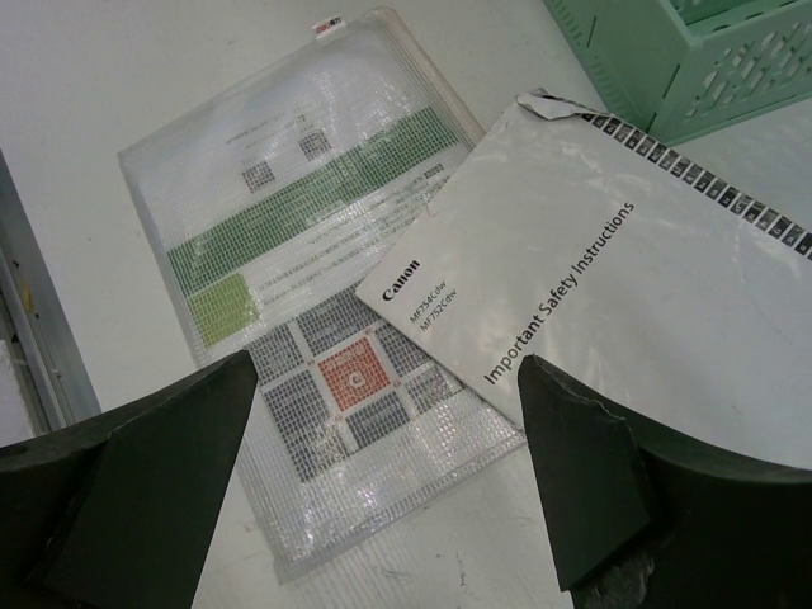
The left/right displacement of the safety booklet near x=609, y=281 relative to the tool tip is 12 cm right.
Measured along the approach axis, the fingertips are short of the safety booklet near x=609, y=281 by 11 cm.
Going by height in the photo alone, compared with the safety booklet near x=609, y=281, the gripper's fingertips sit lower.
